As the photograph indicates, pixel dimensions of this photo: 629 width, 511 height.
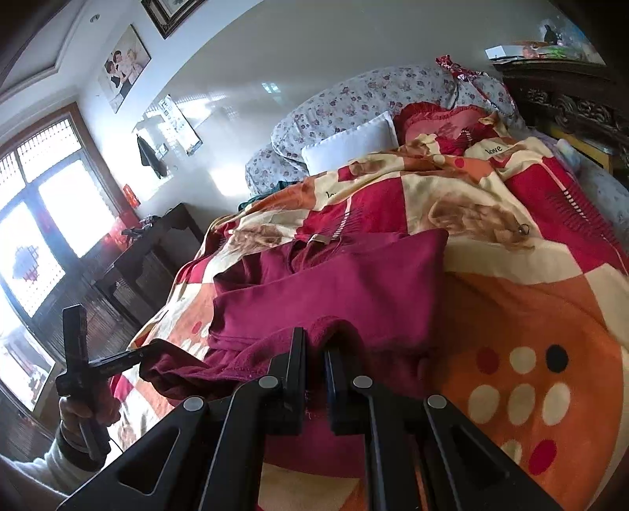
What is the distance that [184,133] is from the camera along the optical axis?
1.385 meters

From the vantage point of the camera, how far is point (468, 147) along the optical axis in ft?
1.807

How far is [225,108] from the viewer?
120.9cm

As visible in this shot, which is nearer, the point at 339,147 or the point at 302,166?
the point at 339,147

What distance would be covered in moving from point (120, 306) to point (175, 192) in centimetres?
122.8

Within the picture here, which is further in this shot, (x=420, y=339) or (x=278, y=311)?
(x=278, y=311)

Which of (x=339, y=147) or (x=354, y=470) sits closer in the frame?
(x=354, y=470)

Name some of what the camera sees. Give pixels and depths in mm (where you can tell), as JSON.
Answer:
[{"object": "dark table", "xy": [157, 240], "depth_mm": 1631}, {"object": "window", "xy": [47, 220]}]

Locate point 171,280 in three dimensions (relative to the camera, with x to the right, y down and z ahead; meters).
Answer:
(-1.564, 0.105, 2.404)

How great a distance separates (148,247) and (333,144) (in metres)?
1.532

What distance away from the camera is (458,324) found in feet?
0.712

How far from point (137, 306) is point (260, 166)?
1.931m

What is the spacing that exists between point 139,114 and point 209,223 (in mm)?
1227

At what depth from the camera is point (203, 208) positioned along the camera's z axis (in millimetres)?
1799

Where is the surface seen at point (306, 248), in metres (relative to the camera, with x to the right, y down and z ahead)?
(-0.006, -0.038, 0.399)

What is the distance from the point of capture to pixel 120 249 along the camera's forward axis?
1.810 meters

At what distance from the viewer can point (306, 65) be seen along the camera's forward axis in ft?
3.063

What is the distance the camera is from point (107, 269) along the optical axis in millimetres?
1360
